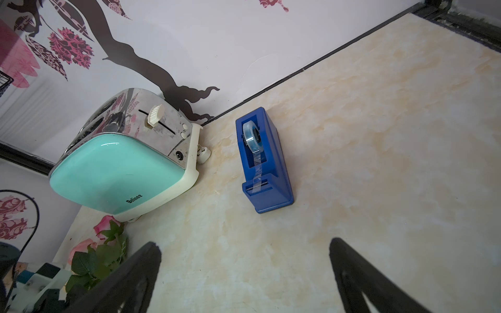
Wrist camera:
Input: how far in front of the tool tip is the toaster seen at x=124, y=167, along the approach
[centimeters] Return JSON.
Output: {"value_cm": 20}
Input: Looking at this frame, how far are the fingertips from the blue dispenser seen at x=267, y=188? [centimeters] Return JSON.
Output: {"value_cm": 14}
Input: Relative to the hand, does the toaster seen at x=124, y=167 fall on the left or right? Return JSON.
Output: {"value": "left"}
